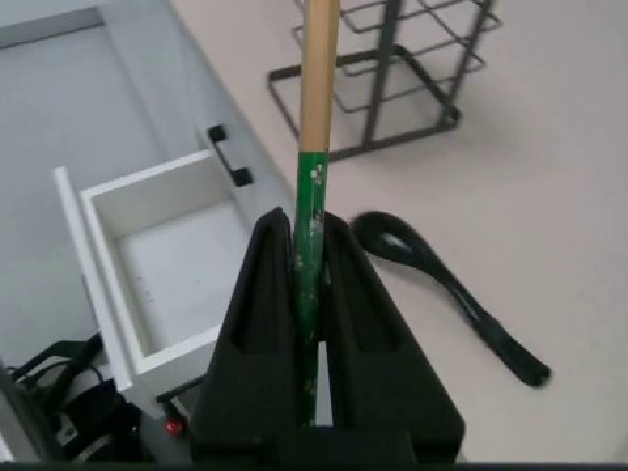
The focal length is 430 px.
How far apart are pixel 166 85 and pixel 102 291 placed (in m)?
0.494

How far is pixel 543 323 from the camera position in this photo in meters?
0.323

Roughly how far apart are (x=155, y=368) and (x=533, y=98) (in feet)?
1.784

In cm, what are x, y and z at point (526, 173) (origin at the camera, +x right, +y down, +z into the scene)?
(19.0, -5.6, 40.3)

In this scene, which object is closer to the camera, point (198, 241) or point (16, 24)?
point (198, 241)

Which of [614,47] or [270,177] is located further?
[614,47]

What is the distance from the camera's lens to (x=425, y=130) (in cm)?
40.3

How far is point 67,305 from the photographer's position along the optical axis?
3.584ft

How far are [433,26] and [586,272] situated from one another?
1.061 feet

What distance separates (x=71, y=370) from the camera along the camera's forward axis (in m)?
0.770

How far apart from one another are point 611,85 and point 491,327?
1.180 feet

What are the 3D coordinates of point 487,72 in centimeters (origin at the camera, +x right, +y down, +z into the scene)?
(18.4, -17.5, 47.4)

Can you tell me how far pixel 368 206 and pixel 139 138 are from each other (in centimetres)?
120.9

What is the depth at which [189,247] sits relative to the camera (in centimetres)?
78.3

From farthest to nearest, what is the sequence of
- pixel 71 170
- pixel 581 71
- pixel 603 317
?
pixel 71 170
pixel 581 71
pixel 603 317

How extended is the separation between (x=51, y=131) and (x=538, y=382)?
158.1 cm

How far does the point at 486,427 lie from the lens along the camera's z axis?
279 millimetres

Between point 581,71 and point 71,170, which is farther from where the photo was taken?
point 71,170

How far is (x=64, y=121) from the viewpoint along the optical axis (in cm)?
139.6

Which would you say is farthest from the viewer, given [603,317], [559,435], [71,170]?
[71,170]

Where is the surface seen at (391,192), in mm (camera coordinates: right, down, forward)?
(64, -36, 370)

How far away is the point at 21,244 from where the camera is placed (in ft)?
3.871

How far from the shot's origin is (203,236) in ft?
2.615
